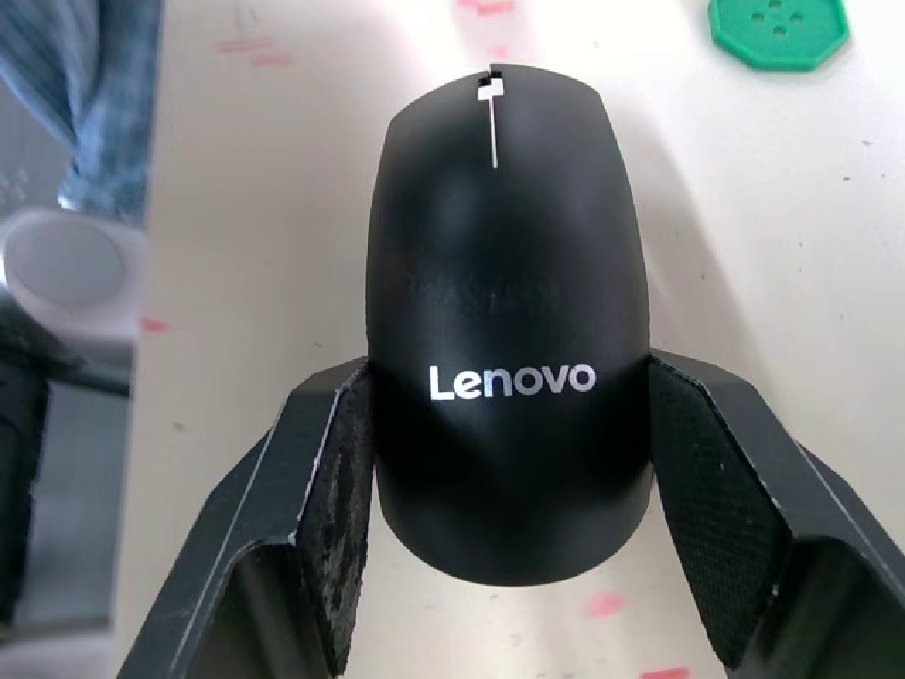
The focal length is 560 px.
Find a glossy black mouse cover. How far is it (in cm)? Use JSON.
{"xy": [511, 335], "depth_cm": 8.7}
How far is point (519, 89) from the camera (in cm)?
10.5
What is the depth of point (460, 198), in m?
0.094
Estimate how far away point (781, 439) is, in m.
0.063
